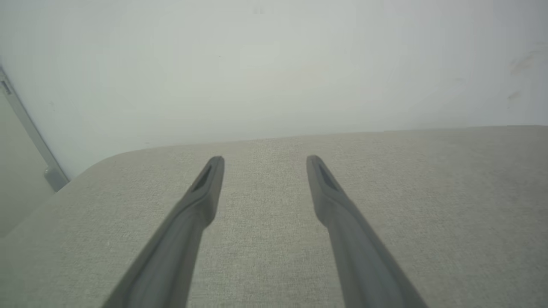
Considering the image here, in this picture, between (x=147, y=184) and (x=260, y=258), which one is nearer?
(x=260, y=258)

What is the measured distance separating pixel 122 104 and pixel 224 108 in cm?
29.6

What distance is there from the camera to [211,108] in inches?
23.25

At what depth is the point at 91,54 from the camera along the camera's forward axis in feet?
1.70

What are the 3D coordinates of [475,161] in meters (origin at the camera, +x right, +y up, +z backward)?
(0.323, -0.022, -0.324)

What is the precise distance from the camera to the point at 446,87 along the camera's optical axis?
56.8 cm

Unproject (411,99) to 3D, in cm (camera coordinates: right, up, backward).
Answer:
(38.9, 13.6, -58.4)

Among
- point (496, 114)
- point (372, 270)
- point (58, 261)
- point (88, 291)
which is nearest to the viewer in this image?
point (372, 270)

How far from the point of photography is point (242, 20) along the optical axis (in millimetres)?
490

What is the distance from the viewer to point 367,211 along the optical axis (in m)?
0.25

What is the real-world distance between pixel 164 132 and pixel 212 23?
0.34 m

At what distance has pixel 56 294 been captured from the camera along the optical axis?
187 millimetres

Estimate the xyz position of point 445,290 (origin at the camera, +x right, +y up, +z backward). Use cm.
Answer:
(15.0, -12.6, -17.4)

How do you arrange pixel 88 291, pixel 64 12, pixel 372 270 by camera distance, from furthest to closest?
pixel 64 12 > pixel 88 291 > pixel 372 270

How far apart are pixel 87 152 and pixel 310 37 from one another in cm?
77.3

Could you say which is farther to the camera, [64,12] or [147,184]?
[64,12]

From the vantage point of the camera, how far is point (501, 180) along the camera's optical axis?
10.95 inches

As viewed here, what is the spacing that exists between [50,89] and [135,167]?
46.4 cm

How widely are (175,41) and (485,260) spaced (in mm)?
667

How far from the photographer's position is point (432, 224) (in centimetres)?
22.8

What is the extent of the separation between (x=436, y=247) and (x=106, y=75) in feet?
2.51

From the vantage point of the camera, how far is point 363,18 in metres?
0.49

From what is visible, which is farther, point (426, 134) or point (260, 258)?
point (426, 134)
